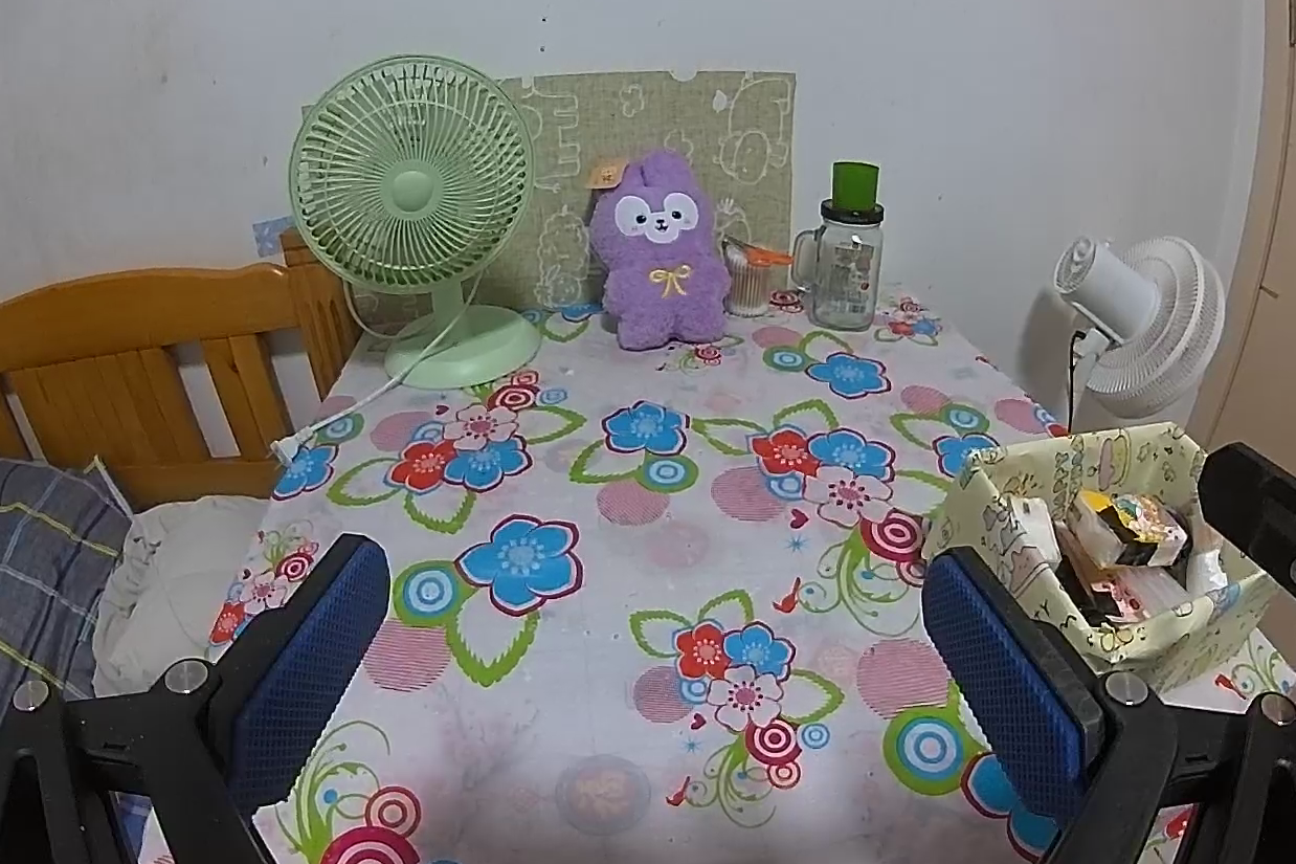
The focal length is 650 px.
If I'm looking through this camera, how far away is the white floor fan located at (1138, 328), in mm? Roughly 739 millimeters.
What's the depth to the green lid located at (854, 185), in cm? About 66 centimeters.
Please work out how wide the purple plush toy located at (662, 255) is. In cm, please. Around 12 centimeters across.
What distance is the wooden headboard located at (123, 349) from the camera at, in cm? It's about 68 centimeters away.
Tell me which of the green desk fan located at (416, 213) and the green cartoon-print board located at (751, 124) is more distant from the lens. Probably the green cartoon-print board.
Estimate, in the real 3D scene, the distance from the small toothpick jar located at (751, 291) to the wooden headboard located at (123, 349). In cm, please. About 86 centimeters, straight-line.
